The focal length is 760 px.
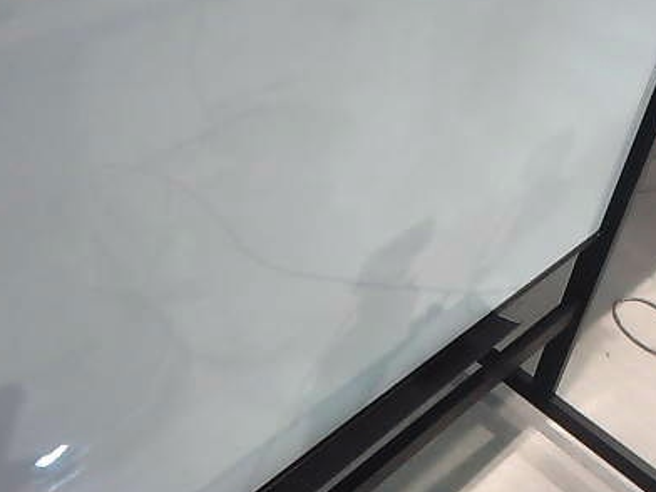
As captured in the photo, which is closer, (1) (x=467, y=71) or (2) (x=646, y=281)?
(1) (x=467, y=71)

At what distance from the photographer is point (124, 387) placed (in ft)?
1.544

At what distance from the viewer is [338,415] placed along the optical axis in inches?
27.79

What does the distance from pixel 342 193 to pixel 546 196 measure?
1.149 feet

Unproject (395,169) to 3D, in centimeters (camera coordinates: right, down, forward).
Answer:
(5.0, -5.6, 55.9)

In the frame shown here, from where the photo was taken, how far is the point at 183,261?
0.451 metres

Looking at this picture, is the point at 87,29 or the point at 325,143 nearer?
the point at 87,29

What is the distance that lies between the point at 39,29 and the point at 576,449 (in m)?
1.304

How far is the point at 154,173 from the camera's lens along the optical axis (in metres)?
0.402

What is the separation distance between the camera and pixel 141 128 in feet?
1.253

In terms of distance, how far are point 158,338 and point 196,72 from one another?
16.8 cm

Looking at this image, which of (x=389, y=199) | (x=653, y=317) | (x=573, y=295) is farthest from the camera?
(x=653, y=317)

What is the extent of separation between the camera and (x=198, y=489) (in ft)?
1.946

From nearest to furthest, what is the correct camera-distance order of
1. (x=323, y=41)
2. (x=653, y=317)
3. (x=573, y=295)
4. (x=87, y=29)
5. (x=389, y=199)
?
(x=87, y=29) < (x=323, y=41) < (x=389, y=199) < (x=573, y=295) < (x=653, y=317)

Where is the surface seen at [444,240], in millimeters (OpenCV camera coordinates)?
(104, -5, 675)

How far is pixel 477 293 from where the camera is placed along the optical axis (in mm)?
799

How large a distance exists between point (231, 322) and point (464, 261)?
0.296m

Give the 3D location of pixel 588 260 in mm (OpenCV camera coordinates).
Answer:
(381, 20, 1086)

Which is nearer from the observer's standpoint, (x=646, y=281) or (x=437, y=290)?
(x=437, y=290)

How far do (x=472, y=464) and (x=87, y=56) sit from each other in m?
1.177

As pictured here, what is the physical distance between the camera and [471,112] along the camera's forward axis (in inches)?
23.29

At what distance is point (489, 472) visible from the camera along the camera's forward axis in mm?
1340

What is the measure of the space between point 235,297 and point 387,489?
0.910 meters
